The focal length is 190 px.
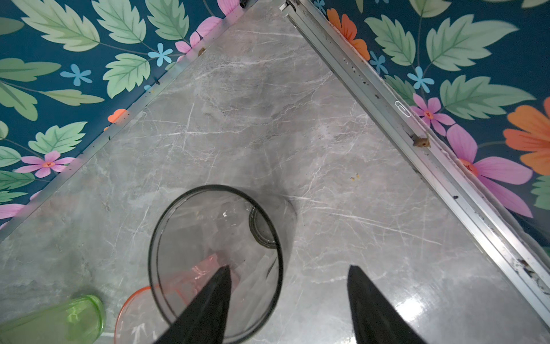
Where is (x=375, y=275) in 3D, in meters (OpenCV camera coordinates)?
(0.100, 0.116, 0.218)

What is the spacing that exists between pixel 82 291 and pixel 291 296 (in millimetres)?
318

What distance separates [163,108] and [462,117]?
1.284 feet

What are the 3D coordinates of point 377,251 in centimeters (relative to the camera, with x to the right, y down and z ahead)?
(10.2, 9.2, 22.0)

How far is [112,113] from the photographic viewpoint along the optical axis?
0.316m

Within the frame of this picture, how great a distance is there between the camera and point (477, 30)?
0.149 metres

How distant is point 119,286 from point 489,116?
49.5 centimetres

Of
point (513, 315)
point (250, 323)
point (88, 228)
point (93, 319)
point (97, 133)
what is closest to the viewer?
point (250, 323)

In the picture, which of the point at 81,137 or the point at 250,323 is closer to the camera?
the point at 250,323

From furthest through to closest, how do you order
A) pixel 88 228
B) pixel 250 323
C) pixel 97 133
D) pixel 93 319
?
pixel 97 133 > pixel 88 228 > pixel 93 319 > pixel 250 323

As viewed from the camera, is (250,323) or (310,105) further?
(310,105)

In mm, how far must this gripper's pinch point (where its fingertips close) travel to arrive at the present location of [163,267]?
81

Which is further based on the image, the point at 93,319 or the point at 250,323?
the point at 93,319

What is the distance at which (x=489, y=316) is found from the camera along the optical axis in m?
0.195

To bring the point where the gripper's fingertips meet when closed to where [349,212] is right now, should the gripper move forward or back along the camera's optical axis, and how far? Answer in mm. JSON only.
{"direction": "forward", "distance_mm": 135}

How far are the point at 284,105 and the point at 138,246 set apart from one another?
0.281 metres

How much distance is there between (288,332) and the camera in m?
0.229

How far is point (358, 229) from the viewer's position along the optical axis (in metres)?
0.226

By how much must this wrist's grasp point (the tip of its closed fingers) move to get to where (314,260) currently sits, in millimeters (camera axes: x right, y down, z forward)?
(34, 55, 137)

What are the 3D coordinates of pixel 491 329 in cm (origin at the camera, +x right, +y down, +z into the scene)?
(20.6, 15.6, 19.4)

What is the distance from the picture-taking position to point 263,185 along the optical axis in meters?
0.251

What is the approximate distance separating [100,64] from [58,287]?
0.321 meters

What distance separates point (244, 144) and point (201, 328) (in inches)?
8.40

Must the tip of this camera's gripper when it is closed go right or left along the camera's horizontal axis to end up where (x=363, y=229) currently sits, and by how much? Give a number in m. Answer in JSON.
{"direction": "right", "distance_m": 0.090}

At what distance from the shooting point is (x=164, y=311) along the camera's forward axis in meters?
0.112

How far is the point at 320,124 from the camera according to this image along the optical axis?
24.5cm

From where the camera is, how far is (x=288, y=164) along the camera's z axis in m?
0.248
